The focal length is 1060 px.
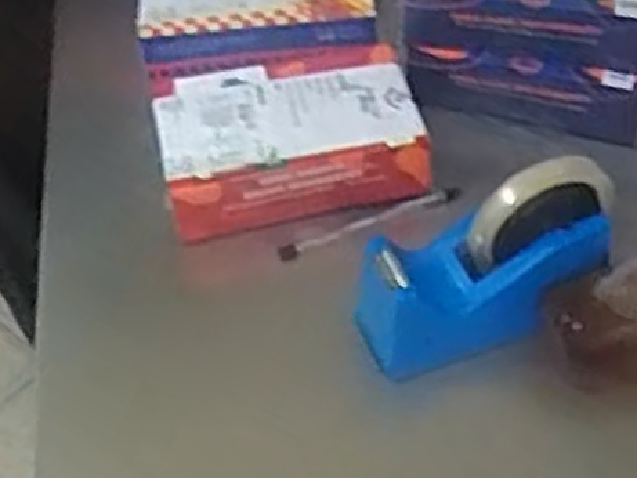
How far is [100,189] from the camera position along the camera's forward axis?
79.3 centimetres

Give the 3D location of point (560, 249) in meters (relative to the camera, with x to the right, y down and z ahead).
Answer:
(0.146, 0.006, 0.633)

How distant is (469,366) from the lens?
670 mm

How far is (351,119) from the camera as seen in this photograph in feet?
2.354

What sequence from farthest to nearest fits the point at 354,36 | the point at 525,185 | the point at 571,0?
the point at 354,36 > the point at 571,0 > the point at 525,185

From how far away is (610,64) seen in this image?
72.7cm

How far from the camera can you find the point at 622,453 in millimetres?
624

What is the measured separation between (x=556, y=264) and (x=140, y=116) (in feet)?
1.222

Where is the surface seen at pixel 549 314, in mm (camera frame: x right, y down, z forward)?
(140, 46, 638)

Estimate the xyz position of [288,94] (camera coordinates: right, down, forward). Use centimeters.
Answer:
(-2.1, -10.0, 73.4)

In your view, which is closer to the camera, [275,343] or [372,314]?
[372,314]

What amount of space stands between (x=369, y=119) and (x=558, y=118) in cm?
14.9

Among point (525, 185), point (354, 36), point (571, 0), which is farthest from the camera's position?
point (354, 36)

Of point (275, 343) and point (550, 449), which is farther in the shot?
point (275, 343)

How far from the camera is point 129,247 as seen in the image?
0.766 meters

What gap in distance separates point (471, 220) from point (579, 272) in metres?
0.073

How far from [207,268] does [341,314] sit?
104mm

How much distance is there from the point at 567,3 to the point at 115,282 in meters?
0.369

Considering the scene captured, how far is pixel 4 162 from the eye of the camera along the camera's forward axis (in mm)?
1061

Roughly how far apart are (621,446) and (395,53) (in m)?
0.317

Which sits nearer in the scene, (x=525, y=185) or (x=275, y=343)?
(x=525, y=185)

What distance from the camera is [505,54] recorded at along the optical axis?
2.436 ft

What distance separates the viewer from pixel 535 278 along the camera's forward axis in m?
0.639
